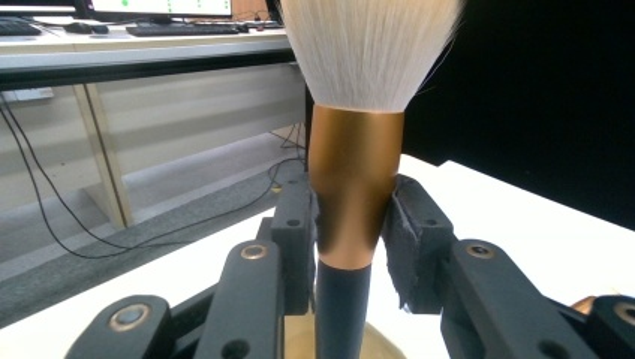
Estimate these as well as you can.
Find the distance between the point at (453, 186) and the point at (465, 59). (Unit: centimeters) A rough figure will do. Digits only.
60

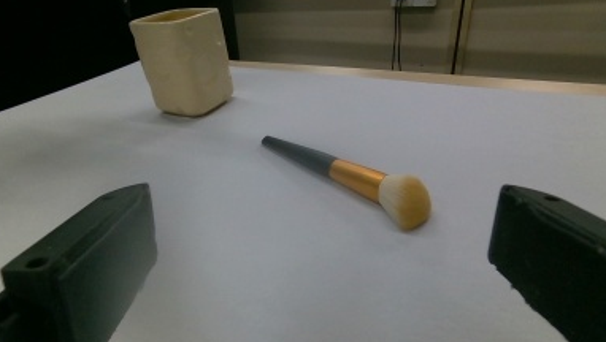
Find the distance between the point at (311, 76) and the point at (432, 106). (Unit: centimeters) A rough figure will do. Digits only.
19

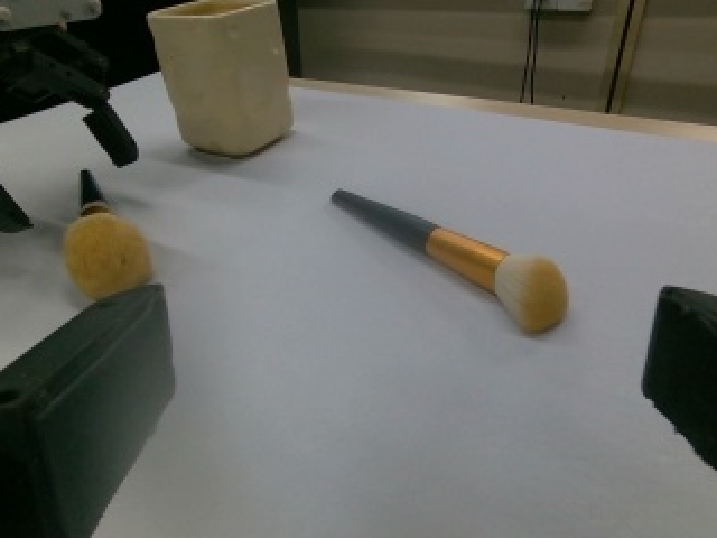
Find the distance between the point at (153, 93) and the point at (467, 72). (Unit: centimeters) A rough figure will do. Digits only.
114

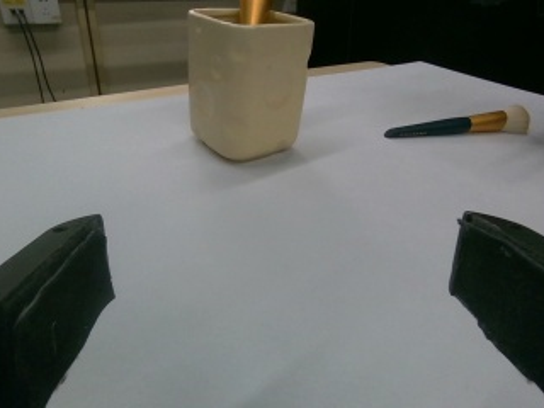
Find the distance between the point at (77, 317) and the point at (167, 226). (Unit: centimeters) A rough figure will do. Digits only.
16

